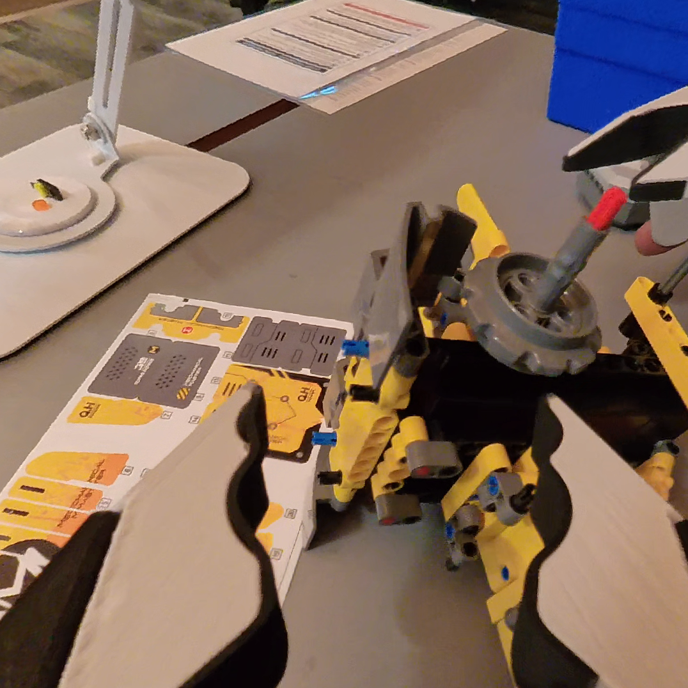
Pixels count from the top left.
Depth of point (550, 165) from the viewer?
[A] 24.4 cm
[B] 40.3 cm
B
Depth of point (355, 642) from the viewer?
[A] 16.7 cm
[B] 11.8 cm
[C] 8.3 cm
A
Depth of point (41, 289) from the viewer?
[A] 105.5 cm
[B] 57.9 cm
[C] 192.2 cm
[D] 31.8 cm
D
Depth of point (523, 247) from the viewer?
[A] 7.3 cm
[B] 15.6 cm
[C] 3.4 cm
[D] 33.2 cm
D
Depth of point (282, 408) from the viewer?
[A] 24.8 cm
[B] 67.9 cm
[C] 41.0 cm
A
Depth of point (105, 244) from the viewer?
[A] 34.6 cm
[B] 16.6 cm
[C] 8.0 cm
A
